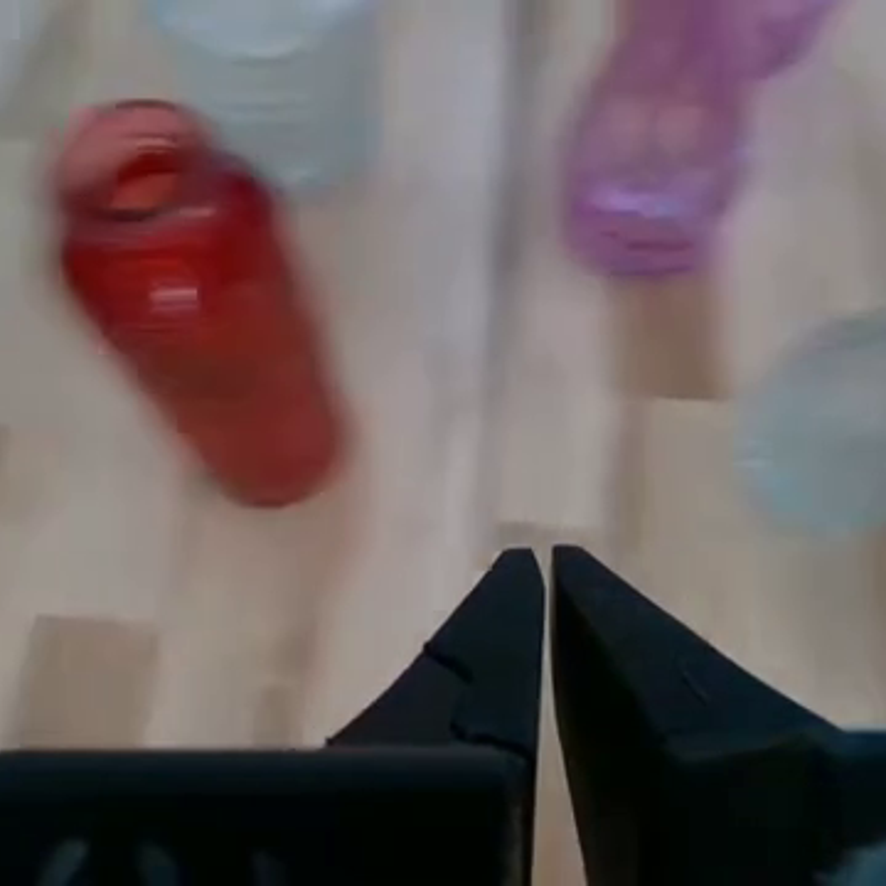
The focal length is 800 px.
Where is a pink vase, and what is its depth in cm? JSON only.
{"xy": [658, 146], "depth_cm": 26.3}
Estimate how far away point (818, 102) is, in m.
0.338
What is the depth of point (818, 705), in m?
0.242
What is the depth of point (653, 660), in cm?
7.2
